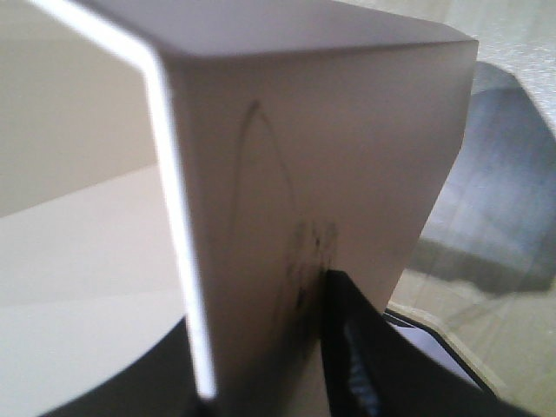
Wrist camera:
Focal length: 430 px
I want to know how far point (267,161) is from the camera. approximately 7.8 centimetres
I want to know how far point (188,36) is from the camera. approximately 6.7 centimetres
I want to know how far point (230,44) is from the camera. approximately 7.0 centimetres
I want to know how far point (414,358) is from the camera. approximately 7.5 centimetres
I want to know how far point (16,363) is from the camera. approximately 23.4 centimetres
